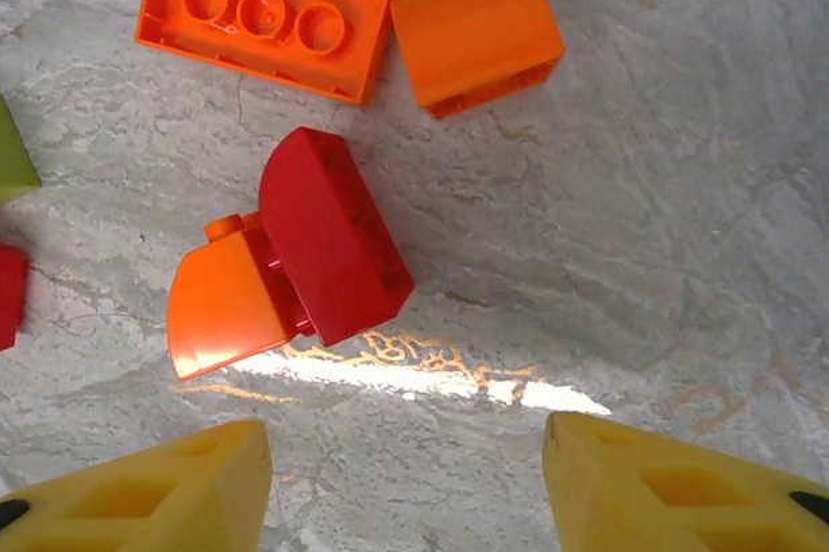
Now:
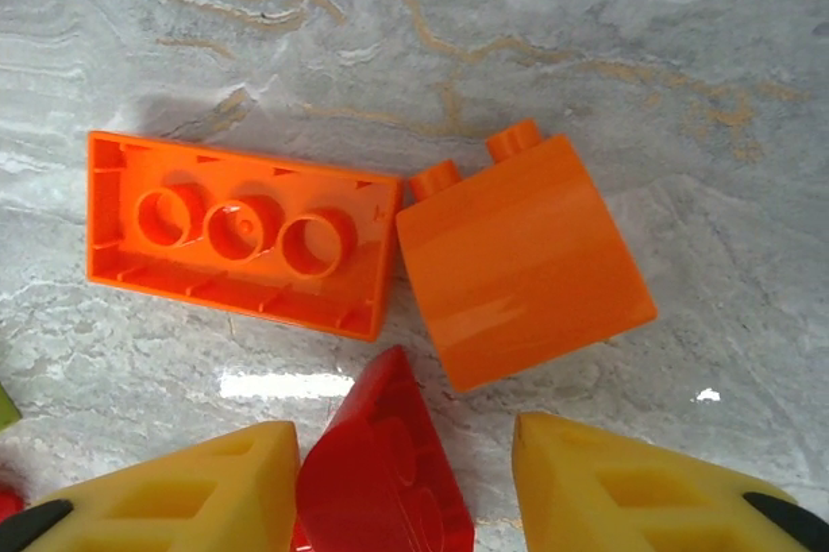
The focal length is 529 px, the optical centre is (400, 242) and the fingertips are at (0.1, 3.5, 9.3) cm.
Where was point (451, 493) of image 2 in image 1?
[395, 258]
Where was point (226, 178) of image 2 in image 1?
out of view
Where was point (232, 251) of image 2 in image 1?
[256, 31]
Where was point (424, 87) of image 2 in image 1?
out of view
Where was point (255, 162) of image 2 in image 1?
out of view
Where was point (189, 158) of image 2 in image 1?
out of view
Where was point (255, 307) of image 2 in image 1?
[269, 72]
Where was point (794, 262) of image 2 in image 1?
[675, 87]
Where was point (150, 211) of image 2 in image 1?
out of view
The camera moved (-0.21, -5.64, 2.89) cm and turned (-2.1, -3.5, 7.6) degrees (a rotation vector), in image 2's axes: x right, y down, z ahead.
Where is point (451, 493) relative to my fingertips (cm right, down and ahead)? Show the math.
Match in image 1: (395, 258)
Lens distortion: small
Without the rotation = (395, 258) rotated by (2.1, 3.5, -7.6) degrees = (428, 237)
Disparity in y = 237 - 493 = -256 px
Pixels from centre = 237 - 242 = -5 px
Depth = (focal length × move down - pixels from centre × move ahead) / disparity = (529 × (-5.64) - (-5) × 2.89) / (-256) = (-2983.56 - (-14.45)) / (-256) = -2969.11 / (-256) = 11.6 cm
Right of the camera = (x - centre x) × depth / focal length = (451 - 400) × 11.6 / 529 = 1.1 cm
Down from the camera = (y - centre y) × depth / focal length = (493 - 242) × 11.6 / 529 = 5.5 cm
From the fingertips = (right, down, depth) - fingertips = (1.1, 5.5, 11.6) - (0.1, 3.5, 9.3) = (1.0, 2.0, 2.3) cm
Between the fingers? no
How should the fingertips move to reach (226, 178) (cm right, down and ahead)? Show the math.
Match in image 1: out of view, so can't triangulate
Depth by eye ≈ 10.7 cm
Right of the camera = (x - centre x) × depth / focal length = (226 - 400) × 10.7 / 529 = -3.5 cm
Down from the camera = (y - centre y) × depth / focal length = (178 - 242) × 10.7 / 529 = -1.3 cm
From the fingertips = (right, down, depth) - fingertips = (-3.5, -1.3, 10.7) - (0.1, 3.5, 9.3) = (-3.6, -4.8, 1.4) cm
Between the fingers? no
